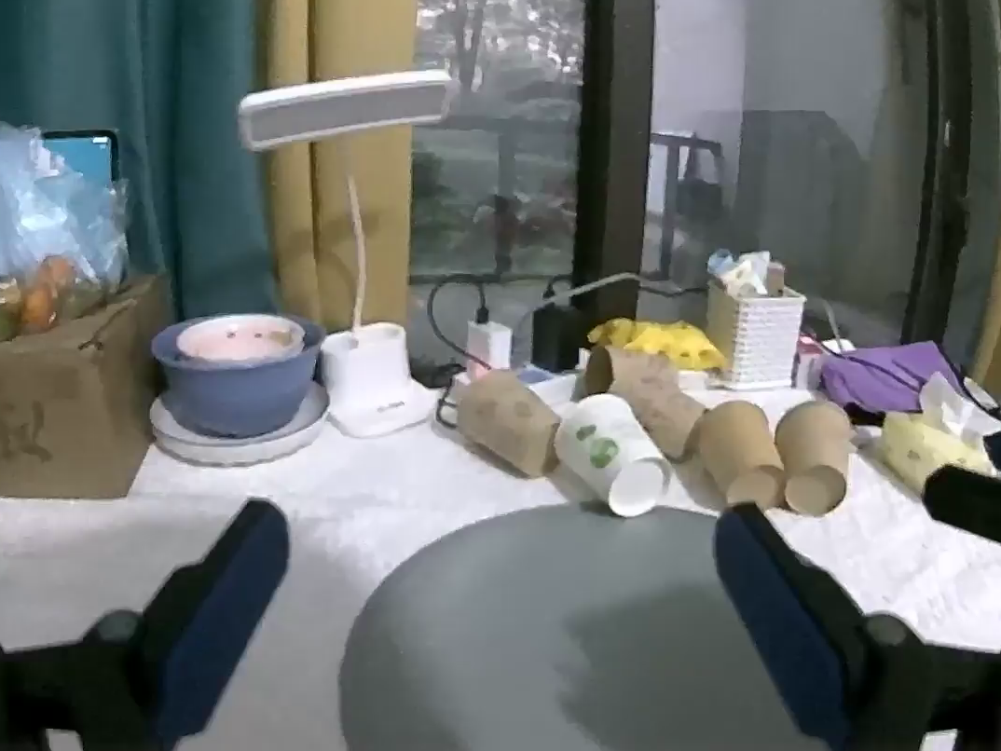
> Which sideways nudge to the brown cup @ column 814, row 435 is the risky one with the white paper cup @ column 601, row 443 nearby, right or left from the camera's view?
Left
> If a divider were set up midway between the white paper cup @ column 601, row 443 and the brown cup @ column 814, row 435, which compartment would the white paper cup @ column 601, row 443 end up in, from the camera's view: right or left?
Left
